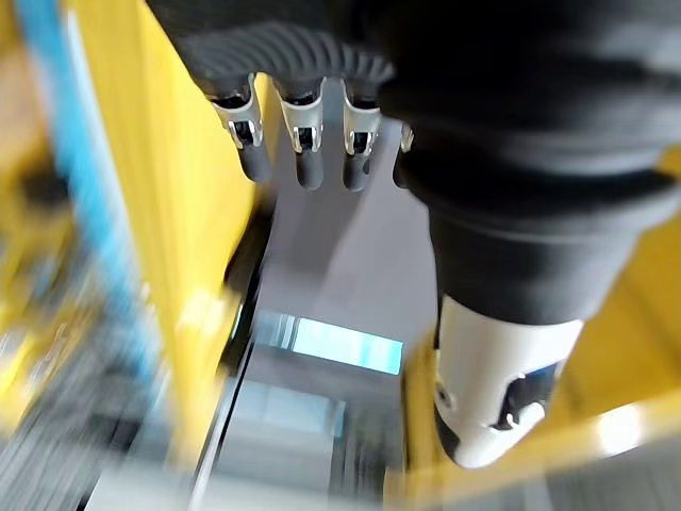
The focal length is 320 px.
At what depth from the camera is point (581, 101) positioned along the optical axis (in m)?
0.044

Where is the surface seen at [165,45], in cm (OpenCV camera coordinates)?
(-13.2, -15.7, 23.1)

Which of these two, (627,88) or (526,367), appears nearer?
(627,88)

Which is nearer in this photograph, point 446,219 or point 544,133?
point 544,133

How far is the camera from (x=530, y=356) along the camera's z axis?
74 mm

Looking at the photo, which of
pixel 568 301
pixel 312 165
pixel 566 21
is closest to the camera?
pixel 566 21

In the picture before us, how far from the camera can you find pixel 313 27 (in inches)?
2.44

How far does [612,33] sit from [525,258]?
35 mm

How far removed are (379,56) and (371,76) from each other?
0.035 feet

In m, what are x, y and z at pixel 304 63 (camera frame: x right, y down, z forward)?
(-0.010, -0.045, 0.071)

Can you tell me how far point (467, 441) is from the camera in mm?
95

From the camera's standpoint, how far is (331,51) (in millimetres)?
66

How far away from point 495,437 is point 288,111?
5.74 inches

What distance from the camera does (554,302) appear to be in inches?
2.57

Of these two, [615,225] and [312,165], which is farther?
[312,165]

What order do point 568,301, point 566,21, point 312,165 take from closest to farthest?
point 566,21 < point 568,301 < point 312,165

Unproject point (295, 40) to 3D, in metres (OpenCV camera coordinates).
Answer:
(-0.011, -0.046, 0.066)

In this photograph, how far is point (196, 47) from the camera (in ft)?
0.246

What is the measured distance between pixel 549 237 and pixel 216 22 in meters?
0.079

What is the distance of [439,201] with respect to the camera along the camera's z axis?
0.064 meters

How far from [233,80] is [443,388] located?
0.111m

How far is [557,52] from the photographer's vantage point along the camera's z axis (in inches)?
1.66

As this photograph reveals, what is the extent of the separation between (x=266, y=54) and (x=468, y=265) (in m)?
0.065
